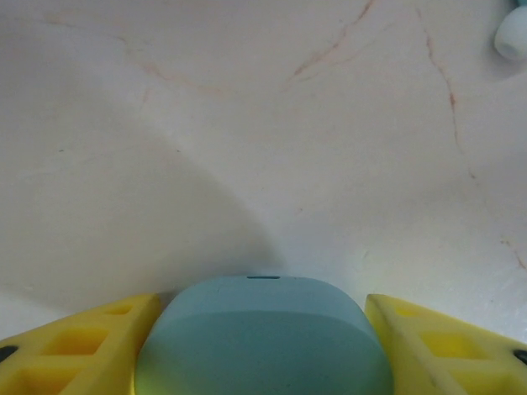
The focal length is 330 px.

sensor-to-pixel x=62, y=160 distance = 8.8cm
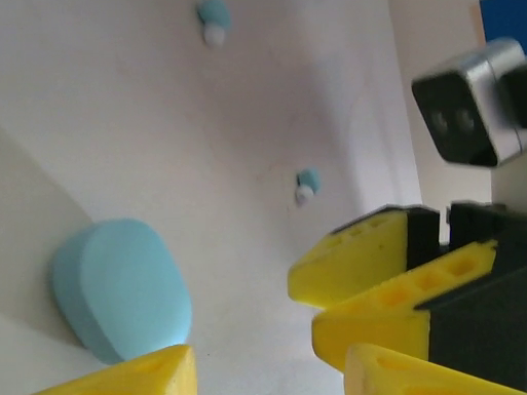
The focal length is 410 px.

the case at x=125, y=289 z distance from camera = 14.1cm
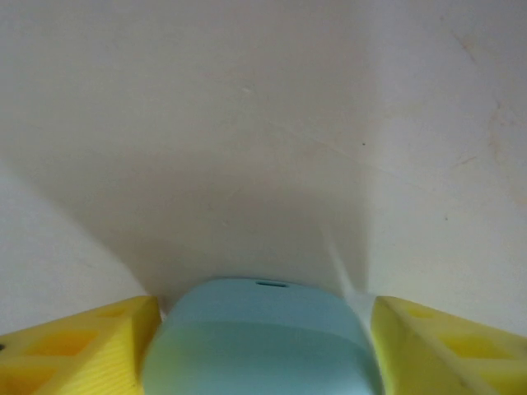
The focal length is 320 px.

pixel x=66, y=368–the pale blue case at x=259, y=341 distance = 3.7cm
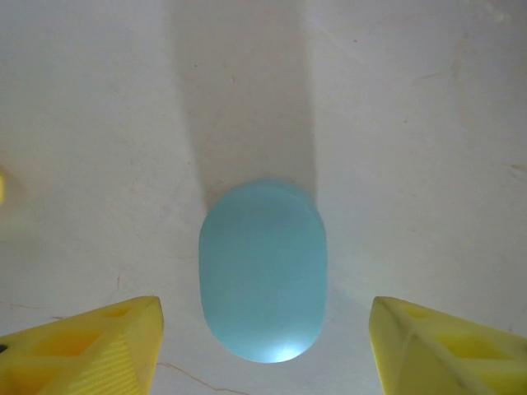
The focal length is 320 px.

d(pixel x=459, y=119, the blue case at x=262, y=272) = 8.1cm
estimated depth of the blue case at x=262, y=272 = 9.6cm
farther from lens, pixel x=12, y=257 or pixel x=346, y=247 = Pixel x=12, y=257
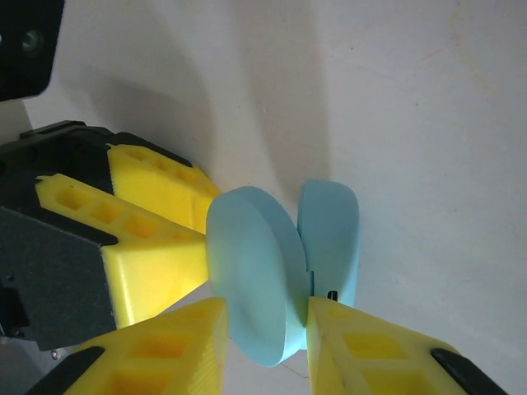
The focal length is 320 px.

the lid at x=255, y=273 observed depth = 9.3cm
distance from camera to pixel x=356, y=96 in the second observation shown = 46.3cm
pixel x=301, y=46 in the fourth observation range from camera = 10.8cm
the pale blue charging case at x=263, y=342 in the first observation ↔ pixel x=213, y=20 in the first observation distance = 7.8cm
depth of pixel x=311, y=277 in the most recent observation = 8.9cm
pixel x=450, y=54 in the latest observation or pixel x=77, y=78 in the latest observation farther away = Pixel x=77, y=78 in the latest observation
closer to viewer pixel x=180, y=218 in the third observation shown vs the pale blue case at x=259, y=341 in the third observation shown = The pale blue case at x=259, y=341 in the third observation shown
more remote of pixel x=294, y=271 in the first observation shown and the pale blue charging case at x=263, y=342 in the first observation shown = Pixel x=294, y=271 in the first observation shown
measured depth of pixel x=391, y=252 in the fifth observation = 12.3cm
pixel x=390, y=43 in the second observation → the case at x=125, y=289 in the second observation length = 62.5cm
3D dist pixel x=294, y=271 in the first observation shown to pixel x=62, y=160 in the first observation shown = 7.3cm
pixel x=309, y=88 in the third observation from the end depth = 8.0cm
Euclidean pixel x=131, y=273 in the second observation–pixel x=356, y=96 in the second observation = 38.0cm
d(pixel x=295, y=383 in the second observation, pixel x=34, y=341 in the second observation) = 18.0cm
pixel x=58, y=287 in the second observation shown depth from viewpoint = 13.7cm
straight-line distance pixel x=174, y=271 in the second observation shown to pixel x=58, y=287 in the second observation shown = 4.2cm
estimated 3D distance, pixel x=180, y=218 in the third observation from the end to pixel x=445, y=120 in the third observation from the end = 7.4cm
